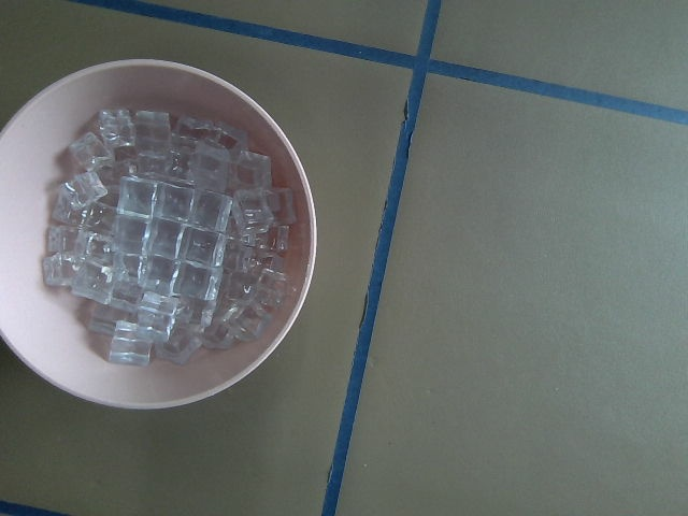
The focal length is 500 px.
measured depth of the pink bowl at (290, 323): 29 cm
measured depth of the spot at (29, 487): 38 cm
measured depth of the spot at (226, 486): 38 cm
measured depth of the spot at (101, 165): 33 cm
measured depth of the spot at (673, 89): 38 cm
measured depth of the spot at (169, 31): 38 cm
